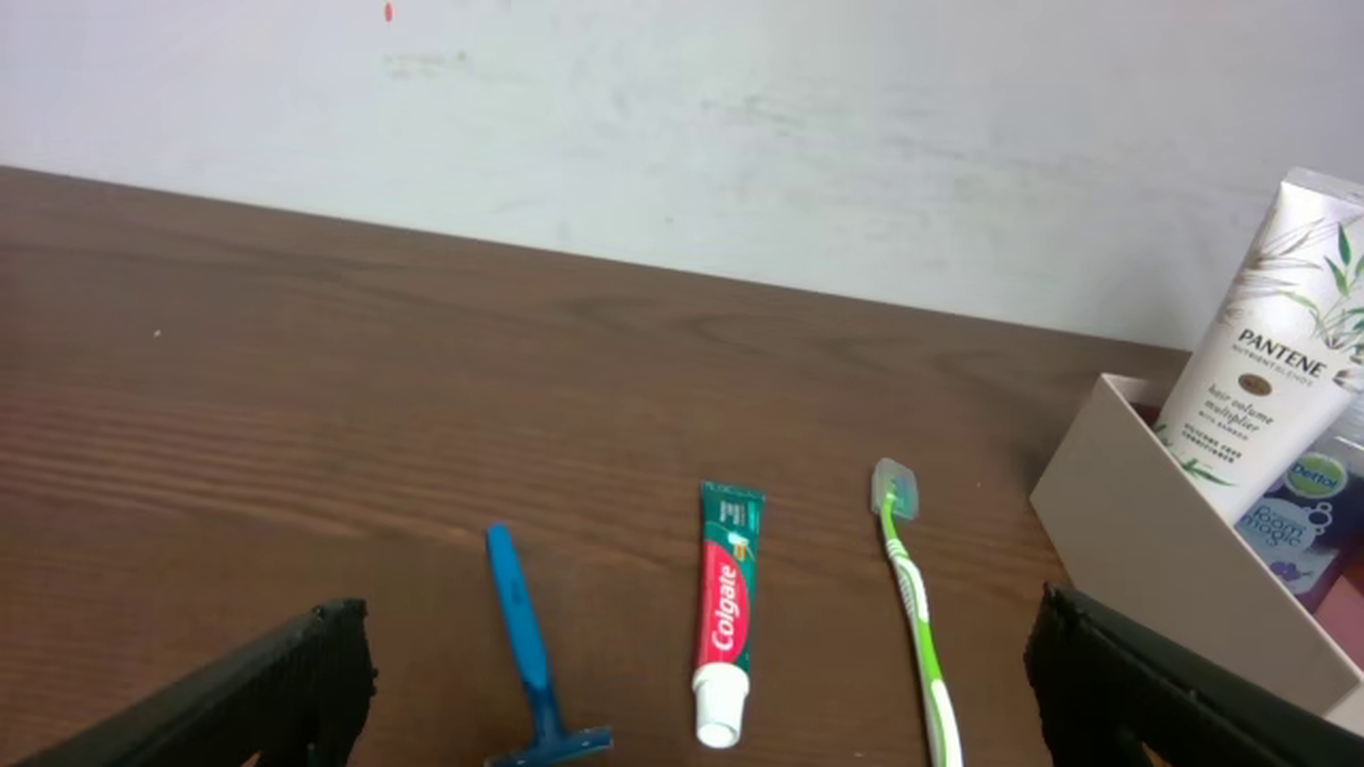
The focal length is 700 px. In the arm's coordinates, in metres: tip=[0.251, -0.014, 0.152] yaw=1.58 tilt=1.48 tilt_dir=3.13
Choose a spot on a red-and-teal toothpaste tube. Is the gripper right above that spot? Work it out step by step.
Red-and-teal toothpaste tube: at (732, 503)
Where the gripper would land: below the image
Error right in the image ≈ 0.055 m
Error up in the image ≈ 0.208 m
Image right, in the arm's axes = (cos(yaw), sin(yaw)) = (cos(1.58), sin(1.58)) = (-0.009, 1.000)
Image up, in the arm's axes = (-sin(yaw), cos(yaw)) = (-1.000, -0.009)
Move = error right × image right + error up × image up = 0.055 × (-0.009, 1.000) + 0.208 × (-1.000, -0.009) = (-0.208, 0.053) m
Goal = tip + move = (0.251, -0.014) + (-0.208, 0.053) = (0.043, 0.039) m
Length of the move = √((-0.208)² + 0.053²) = 0.215 m
Lined up (within 0.02 m)? 0.215 ≥ 0.02, so no
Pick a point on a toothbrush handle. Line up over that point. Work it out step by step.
Toothbrush handle: at (917, 608)
Where the gripper would land: below the image
Error right in the image ≈ 0.139 m
Error up in the image ≈ 0.153 m
Image right, in the arm's axes = (cos(yaw), sin(yaw)) = (cos(1.58), sin(1.58)) = (-0.009, 1.000)
Image up, in the arm's axes = (-sin(yaw), cos(yaw)) = (-1.000, -0.009)
Move = error right × image right + error up × image up = 0.139 × (-0.009, 1.000) + 0.153 × (-1.000, -0.009) = (-0.154, 0.138) m
Goal = tip + move = (0.251, -0.014) + (-0.154, 0.138) = (0.097, 0.124) m
Length of the move = √((-0.154)² + 0.138²) = 0.207 m
Already lined up (within 0.02 m)? 0.207 ≥ 0.02, so no
